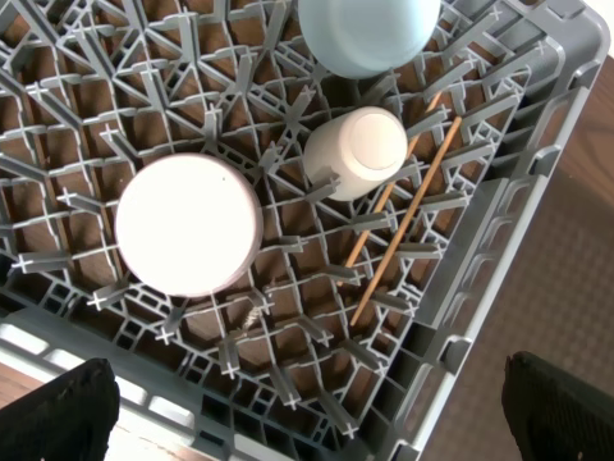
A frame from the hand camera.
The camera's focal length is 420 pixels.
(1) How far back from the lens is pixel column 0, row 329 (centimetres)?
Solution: 28.3 centimetres
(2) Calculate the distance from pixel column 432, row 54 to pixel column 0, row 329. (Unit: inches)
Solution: 17.8 inches
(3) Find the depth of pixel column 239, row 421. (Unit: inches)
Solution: 14.3 inches
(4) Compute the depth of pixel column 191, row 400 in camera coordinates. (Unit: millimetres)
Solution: 340 millimetres
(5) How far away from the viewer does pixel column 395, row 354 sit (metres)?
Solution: 0.414 metres
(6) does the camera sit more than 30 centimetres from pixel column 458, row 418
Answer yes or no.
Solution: Yes
